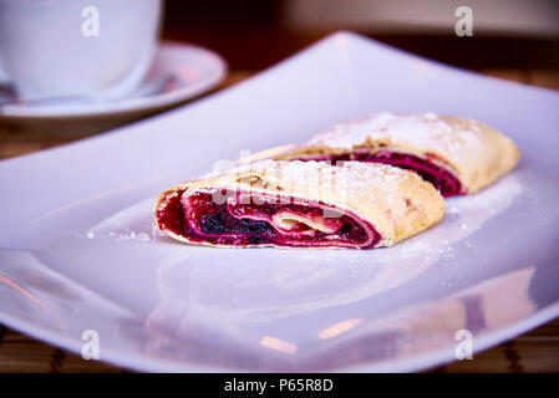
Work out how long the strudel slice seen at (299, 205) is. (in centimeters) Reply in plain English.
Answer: My estimate is 10.0 cm.
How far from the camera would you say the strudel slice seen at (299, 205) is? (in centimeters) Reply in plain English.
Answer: Its depth is about 39.0 cm.
